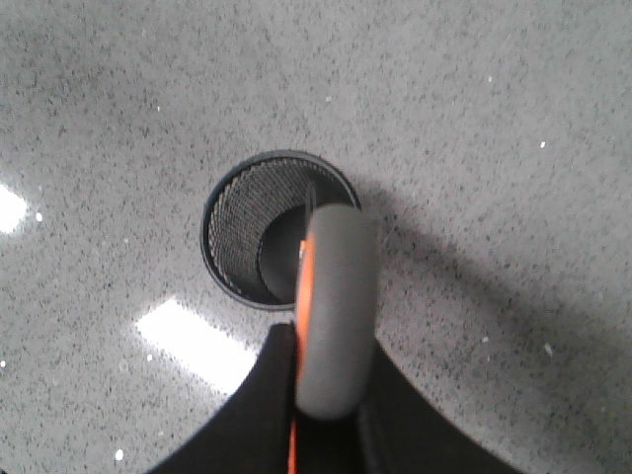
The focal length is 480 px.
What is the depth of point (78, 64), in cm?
41.8
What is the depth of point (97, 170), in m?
0.389
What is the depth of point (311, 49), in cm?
38.5
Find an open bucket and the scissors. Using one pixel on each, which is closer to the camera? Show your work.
Open bucket: pixel (252, 232), depth ≈ 32.8 cm
Scissors: pixel (334, 306), depth ≈ 7.3 cm
Depths: 7.3 < 32.8
Closer: scissors
